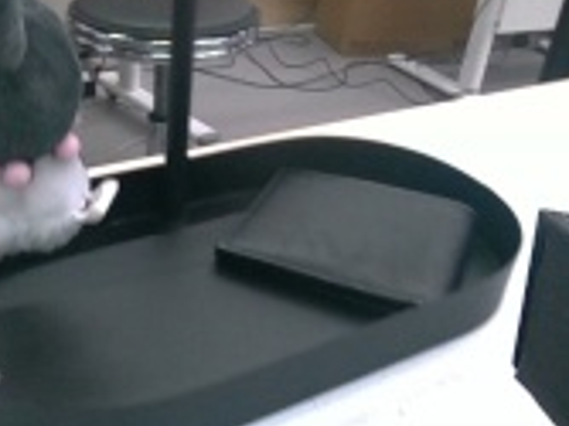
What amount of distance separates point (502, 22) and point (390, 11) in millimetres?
525

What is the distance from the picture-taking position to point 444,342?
0.340m

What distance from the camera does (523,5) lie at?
2.273 meters

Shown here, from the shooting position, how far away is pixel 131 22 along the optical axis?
112.0cm

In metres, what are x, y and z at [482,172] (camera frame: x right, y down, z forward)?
(0.127, -0.026, 0.505)

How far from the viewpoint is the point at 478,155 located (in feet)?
1.737

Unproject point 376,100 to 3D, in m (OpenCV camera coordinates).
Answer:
(0.281, -0.353, 2.416)

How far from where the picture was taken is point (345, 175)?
1.476 feet

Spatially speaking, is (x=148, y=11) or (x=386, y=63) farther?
(x=386, y=63)

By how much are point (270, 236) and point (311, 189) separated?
0.173ft

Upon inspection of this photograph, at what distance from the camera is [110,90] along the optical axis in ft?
6.939

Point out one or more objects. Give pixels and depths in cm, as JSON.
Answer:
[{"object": "plush toy", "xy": [15, 97], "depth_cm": 26.4}, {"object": "tray", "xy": [420, 308], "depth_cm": 31.3}]

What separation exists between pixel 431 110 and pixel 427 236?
23.1 cm

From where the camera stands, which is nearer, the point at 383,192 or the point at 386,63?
the point at 383,192

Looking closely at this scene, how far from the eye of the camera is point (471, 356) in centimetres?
33.7

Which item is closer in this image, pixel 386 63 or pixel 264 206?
pixel 264 206

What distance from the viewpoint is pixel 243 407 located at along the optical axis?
0.273 meters

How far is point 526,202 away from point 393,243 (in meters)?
0.129
